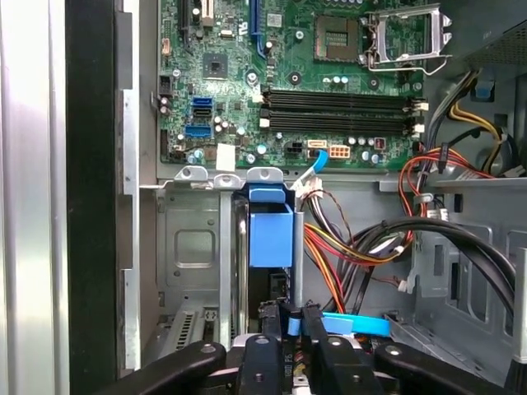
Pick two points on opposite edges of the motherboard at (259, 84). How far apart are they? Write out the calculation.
Physical span: about 24.1 cm
Opposite edges: (159, 84), (422, 84)
Apparent span = 422 - 159 = 263 px
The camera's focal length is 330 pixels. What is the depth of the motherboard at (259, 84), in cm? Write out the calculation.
Depth = focal length * physical span / apparent span = 330 * 24.1 / 263 = 30.2 cm
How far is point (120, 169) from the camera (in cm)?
13.6
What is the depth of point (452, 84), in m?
0.319
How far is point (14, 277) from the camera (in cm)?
12.7
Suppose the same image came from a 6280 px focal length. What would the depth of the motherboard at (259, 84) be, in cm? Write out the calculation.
Depth = focal length * physical span / apparent span = 6280 * 24.1 / 263 = 575.5 cm
